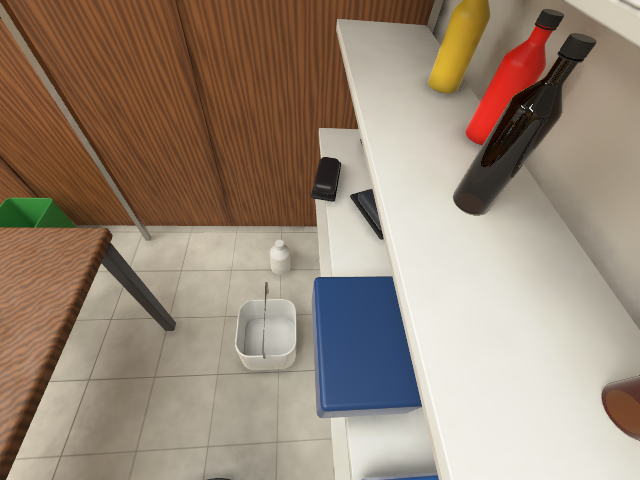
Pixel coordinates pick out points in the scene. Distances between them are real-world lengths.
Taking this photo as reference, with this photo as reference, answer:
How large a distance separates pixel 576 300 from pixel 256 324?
1469 millimetres

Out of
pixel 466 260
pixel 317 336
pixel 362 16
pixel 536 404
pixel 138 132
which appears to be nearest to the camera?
pixel 536 404

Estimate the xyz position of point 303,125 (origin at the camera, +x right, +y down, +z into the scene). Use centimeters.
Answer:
(-8.1, -56.1, 147.1)

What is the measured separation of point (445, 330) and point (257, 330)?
139.7 centimetres

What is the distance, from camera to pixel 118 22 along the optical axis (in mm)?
1093

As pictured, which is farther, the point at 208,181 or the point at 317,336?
the point at 208,181

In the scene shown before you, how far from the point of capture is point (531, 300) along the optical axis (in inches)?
16.80

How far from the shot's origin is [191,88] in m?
1.282

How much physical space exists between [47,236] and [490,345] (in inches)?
49.30

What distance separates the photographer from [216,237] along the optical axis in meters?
1.991

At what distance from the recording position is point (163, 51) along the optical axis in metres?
1.177

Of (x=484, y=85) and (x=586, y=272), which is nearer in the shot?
(x=586, y=272)

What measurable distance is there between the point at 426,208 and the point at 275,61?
104.7cm

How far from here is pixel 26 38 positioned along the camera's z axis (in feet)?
3.357

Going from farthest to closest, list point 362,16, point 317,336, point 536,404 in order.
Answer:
point 362,16
point 317,336
point 536,404

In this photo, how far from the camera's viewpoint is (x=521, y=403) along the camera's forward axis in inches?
13.56

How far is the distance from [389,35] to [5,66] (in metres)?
1.485

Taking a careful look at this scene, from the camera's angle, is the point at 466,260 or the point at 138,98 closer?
the point at 466,260

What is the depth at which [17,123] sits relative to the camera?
4.523 ft

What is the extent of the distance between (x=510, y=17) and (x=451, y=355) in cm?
80.6

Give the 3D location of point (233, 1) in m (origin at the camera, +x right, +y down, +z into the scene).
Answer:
(-0.306, -0.845, 1.063)

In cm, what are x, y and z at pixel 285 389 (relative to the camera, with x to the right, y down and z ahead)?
(-17.0, 73.8, 148.2)

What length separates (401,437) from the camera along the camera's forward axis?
674mm
